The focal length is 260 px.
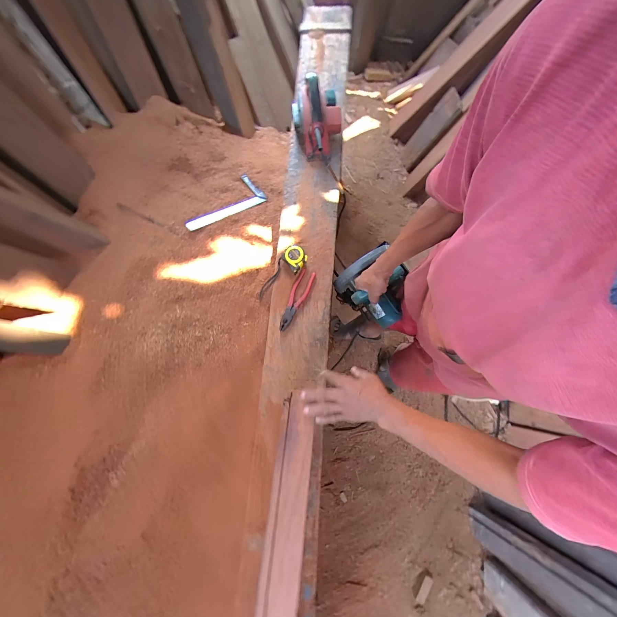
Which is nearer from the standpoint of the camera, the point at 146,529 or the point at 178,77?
the point at 146,529

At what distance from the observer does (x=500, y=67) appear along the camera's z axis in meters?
0.201

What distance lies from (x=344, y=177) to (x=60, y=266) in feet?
4.370

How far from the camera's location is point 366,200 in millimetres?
1495

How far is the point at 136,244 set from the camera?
76.6 centimetres

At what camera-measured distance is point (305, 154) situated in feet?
2.781

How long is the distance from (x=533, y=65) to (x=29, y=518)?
3.461 feet

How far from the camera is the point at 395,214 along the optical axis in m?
1.454

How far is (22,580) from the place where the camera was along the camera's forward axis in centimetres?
55.9

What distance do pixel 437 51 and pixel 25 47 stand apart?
1.971 meters

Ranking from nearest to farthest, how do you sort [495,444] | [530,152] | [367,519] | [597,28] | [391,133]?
[597,28], [530,152], [495,444], [367,519], [391,133]

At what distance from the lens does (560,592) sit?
83.0 centimetres

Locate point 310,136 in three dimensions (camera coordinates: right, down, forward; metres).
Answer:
(0.007, -0.535, 0.817)

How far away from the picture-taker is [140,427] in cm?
68.1

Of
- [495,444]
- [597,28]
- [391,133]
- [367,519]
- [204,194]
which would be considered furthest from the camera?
[391,133]

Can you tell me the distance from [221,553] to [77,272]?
837mm

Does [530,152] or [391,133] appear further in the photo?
[391,133]

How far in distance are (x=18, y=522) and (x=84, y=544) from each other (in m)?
0.143

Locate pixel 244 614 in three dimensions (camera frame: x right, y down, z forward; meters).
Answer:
(-0.140, 0.666, 0.570)

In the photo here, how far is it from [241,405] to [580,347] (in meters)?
0.732

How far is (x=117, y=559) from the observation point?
0.612 metres

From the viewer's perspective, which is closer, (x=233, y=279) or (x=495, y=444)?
(x=495, y=444)

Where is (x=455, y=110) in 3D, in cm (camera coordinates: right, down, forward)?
(67.6, -91.2, 120.7)
